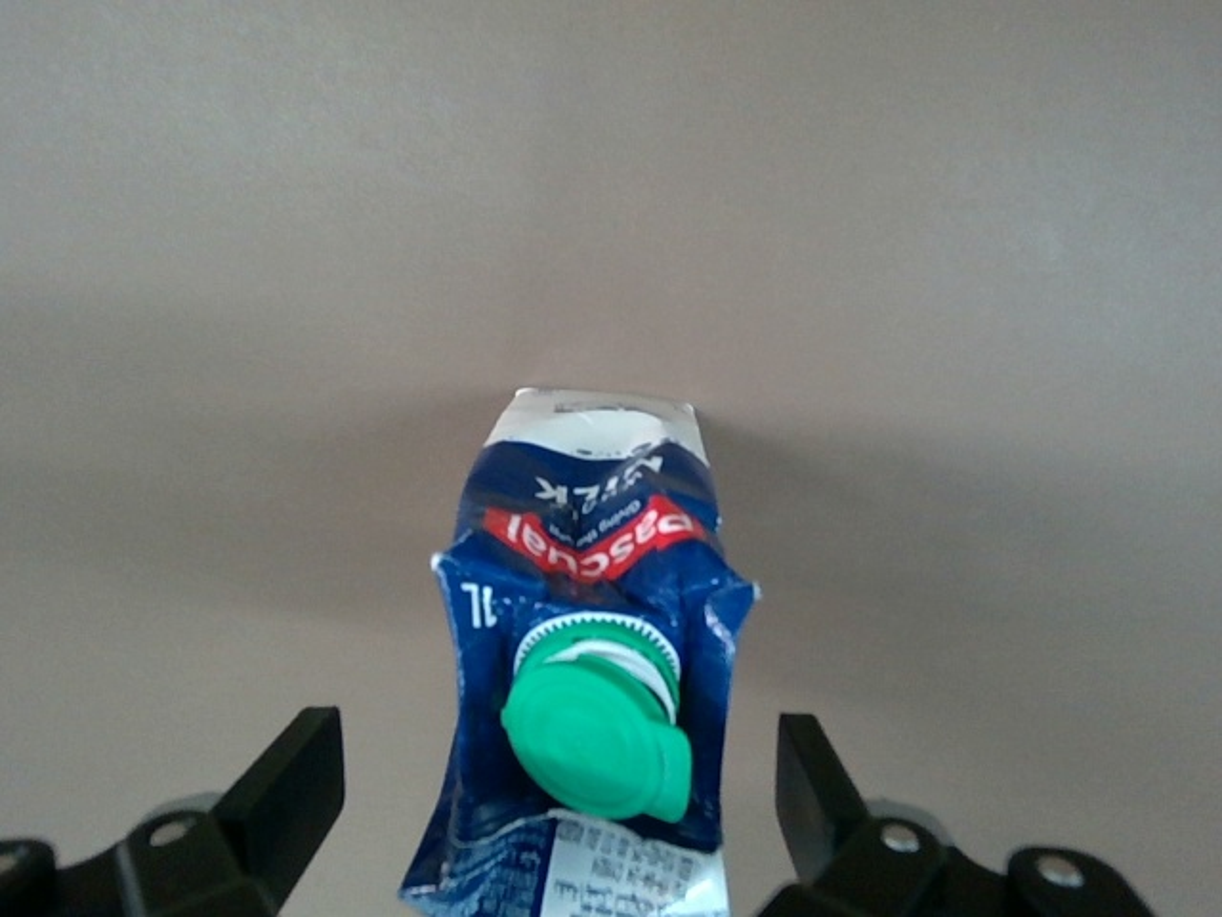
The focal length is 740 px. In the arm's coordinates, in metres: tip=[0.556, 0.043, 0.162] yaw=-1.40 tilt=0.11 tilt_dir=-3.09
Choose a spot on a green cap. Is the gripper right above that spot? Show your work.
Green cap: pixel (587, 717)
Going straight down, the gripper lands at: (567, 730)
Gap right in the image ≈ 0.007 m
Gap up in the image ≈ 0.023 m
Image right, in the arm's axes = (cos(yaw), sin(yaw)) = (cos(-1.40), sin(-1.40)) = (0.170, -0.985)
Image up, in the arm's axes = (-sin(yaw), cos(yaw)) = (0.985, 0.170)
Move = gap right × image right + gap up × image up = 0.007 × (0.170, -0.985) + 0.023 × (0.985, 0.170) = (0.024, -0.003) m
Goal = tip + move = (0.556, 0.043) + (0.024, -0.003) = (0.580, 0.040) m
Distance to move = √(0.024² + (-0.003)²) = 0.024 m
Lined up (within 0.02 m)? 0.024 ≥ 0.02, so no
